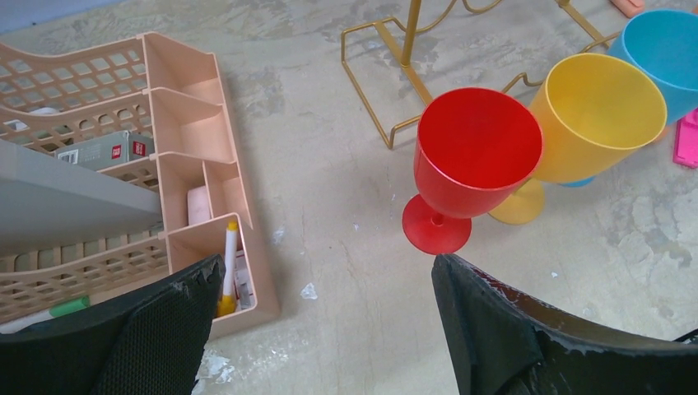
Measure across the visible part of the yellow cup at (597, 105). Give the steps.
Real span: about 8.9 cm
Opposite edges: (594, 53), (601, 171)
Span in pixels = sqrt((601 - 594)^2 + (171 - 53)^2) = 118 px
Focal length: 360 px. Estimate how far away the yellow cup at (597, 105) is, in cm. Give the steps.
Depth = focal length * real span / span in pixels = 360 * 8.9 / 118 = 27.2 cm
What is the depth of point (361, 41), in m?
0.49
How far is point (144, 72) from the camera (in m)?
0.43
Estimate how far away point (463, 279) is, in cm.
12.4
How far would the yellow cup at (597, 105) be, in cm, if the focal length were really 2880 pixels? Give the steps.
Depth = focal length * real span / span in pixels = 2880 * 8.9 / 118 = 217.2 cm
